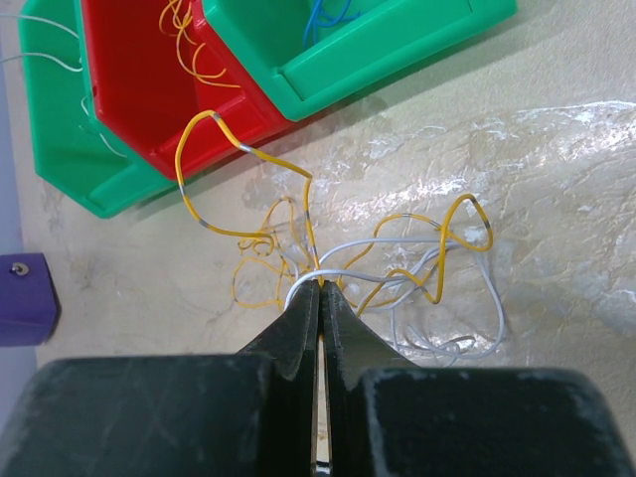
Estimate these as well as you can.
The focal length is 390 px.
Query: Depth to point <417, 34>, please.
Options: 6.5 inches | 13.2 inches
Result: 6.5 inches
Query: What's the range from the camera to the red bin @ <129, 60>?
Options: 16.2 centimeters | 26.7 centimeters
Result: 26.7 centimeters
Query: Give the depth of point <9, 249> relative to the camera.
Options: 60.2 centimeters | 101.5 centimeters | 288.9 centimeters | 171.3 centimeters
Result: 60.2 centimeters
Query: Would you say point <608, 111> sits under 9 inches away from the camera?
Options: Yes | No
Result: Yes
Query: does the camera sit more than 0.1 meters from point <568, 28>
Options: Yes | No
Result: Yes
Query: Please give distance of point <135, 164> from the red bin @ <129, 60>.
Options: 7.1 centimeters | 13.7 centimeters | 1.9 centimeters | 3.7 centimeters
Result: 7.1 centimeters
